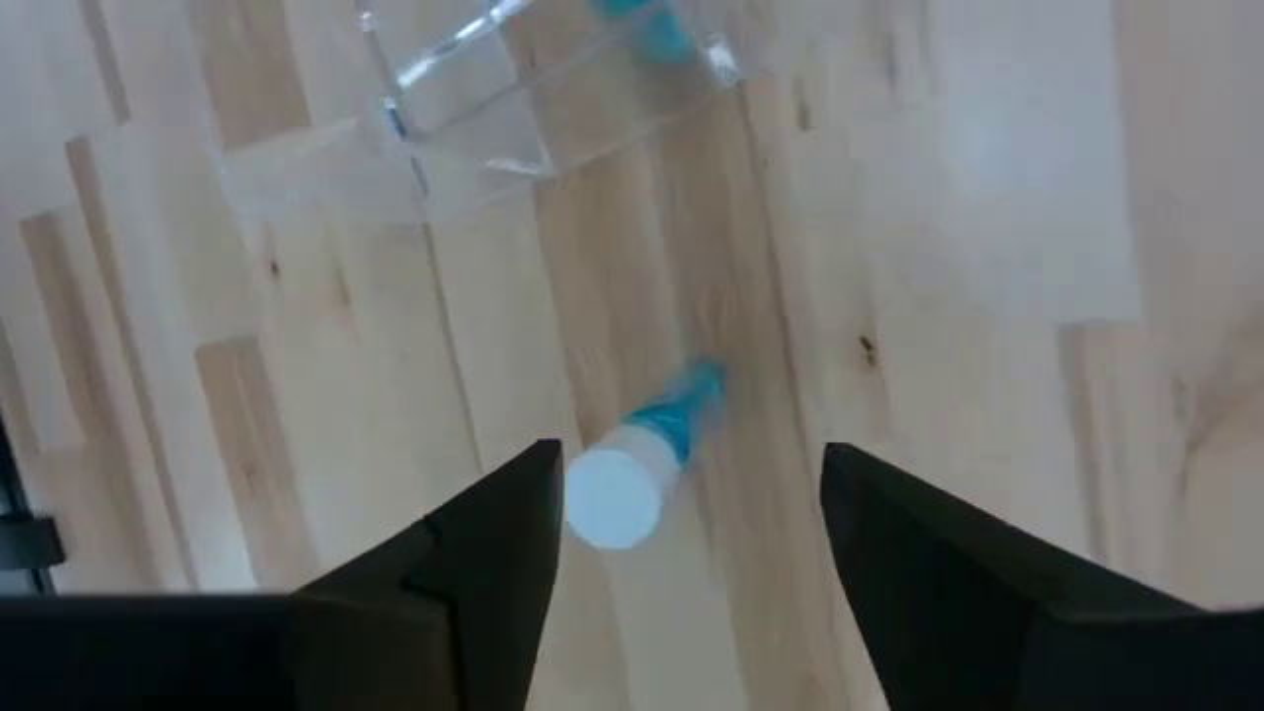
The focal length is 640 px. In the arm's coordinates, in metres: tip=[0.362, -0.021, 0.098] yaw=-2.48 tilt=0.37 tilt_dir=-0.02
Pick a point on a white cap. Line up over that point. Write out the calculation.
White cap: pixel (617, 492)
Where the gripper would land: (758, 374)
Error right in the image ≈ -0.020 m
Error up in the image ≈ -0.014 m
Image right, in the arm's axes = (cos(yaw), sin(yaw)) = (cos(-2.48), sin(-2.48)) = (-0.789, -0.614)
Image up, in the arm's axes = (-sin(yaw), cos(yaw)) = (0.614, -0.789)
Move = error right * image right + error up * image up = -0.020 * (-0.789, -0.614) + (-0.014) * (0.614, -0.789) = (0.007, 0.023) m
Target = tip + move = (0.362, -0.021) + (0.007, 0.023) = (0.369, 0.002) m
Distance to move = sqrt(0.007^2 + 0.023^2) = 0.024 m
Lined up already (within 0.02 m)? 0.024 >= 0.02, so no
